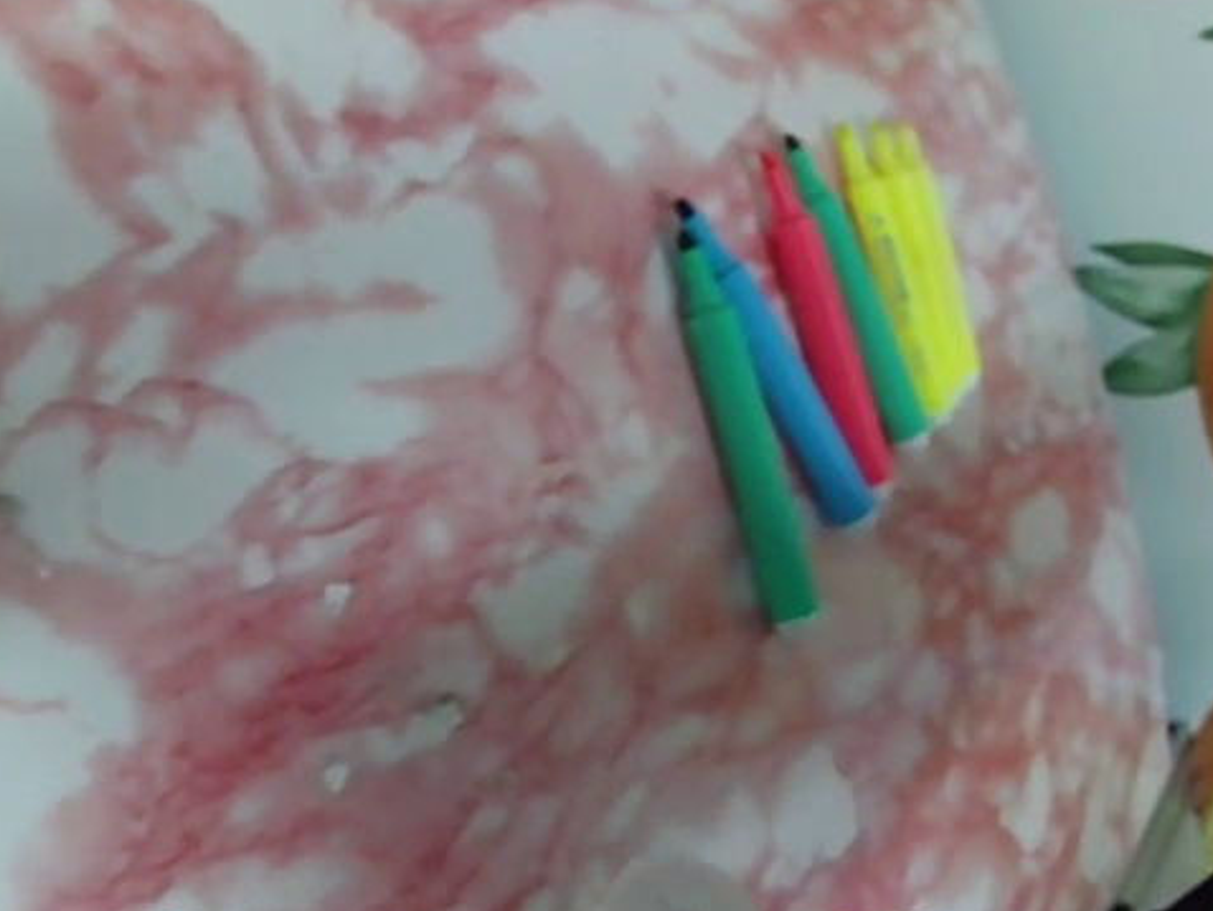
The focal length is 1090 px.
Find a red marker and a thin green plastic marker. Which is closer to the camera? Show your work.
Red marker: at (798, 252), depth ~ 34.9 cm
Thin green plastic marker: at (749, 450), depth ~ 30.9 cm
Depths: 30.9 < 34.9
Closer to the camera: thin green plastic marker
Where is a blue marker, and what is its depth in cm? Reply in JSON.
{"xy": [805, 422], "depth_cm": 32.8}
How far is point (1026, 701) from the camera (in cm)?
43.8
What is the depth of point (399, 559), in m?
0.233
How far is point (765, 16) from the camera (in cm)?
39.2
